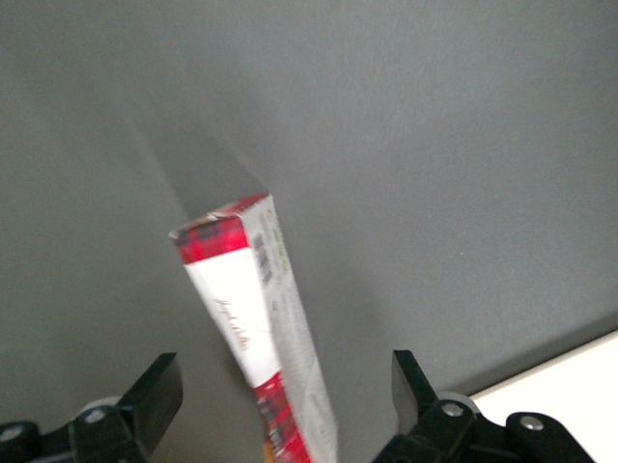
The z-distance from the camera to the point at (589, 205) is 27.0 centimeters.
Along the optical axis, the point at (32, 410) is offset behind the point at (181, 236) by 16.4 centimeters.
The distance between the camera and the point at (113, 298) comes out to 32.1 centimeters.
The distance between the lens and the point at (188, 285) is 31.2 centimeters.
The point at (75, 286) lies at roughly 32.2 centimeters from the camera.
